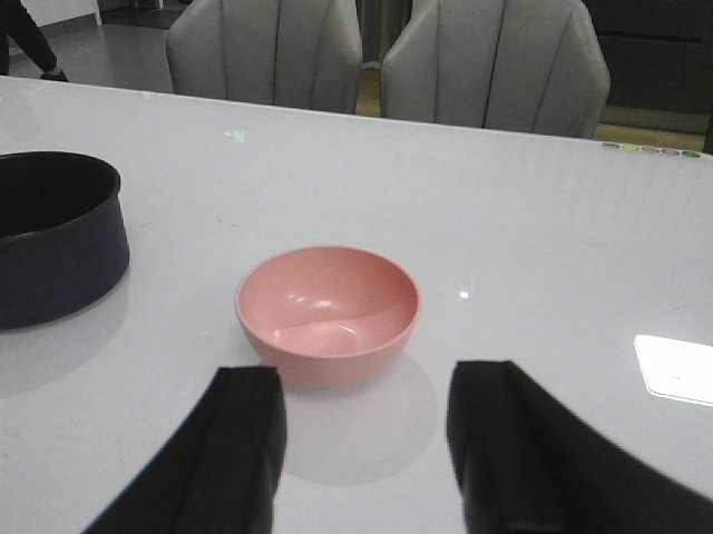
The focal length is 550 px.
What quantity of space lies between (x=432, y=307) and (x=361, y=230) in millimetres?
147

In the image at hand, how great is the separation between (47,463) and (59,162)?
0.990 ft

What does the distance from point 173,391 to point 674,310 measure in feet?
1.419

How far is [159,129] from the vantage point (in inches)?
32.71

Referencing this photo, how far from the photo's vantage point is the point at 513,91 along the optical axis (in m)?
1.244

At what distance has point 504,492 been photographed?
78mm

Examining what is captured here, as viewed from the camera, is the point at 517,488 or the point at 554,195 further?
the point at 554,195

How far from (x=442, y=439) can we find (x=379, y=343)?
0.292 feet

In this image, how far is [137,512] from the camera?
0.073 m

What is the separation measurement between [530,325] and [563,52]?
89.7cm

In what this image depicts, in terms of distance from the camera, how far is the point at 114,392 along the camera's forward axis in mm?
393

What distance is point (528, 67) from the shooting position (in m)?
1.215

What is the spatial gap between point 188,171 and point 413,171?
0.294 meters

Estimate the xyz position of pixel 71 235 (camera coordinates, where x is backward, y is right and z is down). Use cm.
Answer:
(-42.1, -21.4, -1.4)

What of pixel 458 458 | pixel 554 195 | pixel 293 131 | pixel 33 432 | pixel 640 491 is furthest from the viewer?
pixel 293 131

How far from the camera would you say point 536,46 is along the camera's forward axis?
120.0 cm

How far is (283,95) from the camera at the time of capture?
1402 millimetres

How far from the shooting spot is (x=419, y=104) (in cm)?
125.1

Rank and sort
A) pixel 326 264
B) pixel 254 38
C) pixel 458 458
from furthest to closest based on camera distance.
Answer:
pixel 254 38
pixel 326 264
pixel 458 458

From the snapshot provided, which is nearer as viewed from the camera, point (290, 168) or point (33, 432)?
point (33, 432)

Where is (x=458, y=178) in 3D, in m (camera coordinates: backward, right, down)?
(-0.722, 0.138, -0.100)

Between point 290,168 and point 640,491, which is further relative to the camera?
point 290,168

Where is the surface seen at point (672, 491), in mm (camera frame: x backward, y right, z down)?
(-71, 41, 30)
